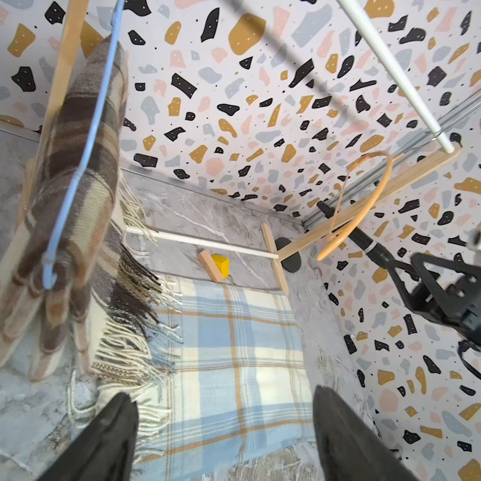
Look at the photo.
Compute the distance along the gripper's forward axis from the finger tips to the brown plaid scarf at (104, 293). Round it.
Around 25 centimeters forward.
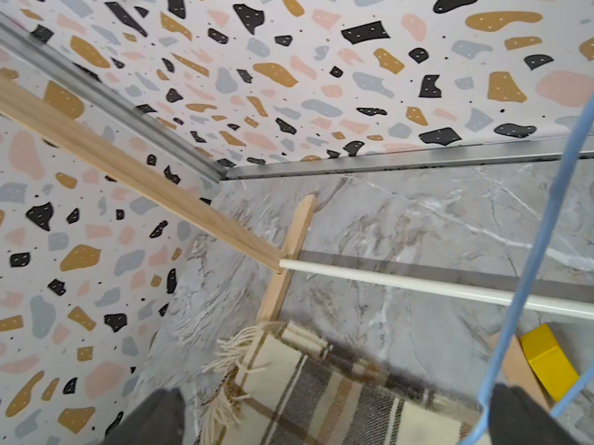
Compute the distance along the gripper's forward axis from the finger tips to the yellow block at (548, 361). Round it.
Around 19 centimeters forward.
